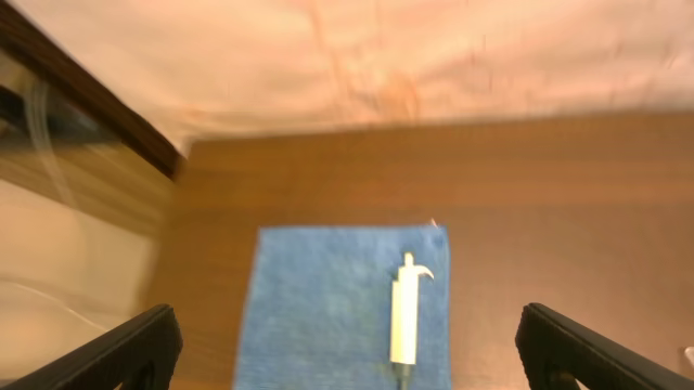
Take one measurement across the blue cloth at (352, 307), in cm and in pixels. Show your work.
Physical span ≈ 28.6 cm
Opposite edges: (245, 307), (447, 307)
Apparent span = 447 - 245 = 202 px
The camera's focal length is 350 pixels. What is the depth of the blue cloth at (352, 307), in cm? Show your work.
Distance = focal length * physical span / apparent span = 350 * 28.6 / 202 = 49.6 cm
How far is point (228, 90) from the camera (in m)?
0.550
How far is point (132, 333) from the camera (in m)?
0.081
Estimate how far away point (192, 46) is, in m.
0.475
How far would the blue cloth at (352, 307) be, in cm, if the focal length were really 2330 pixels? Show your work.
Distance = focal length * physical span / apparent span = 2330 * 28.6 / 202 = 329.9 cm
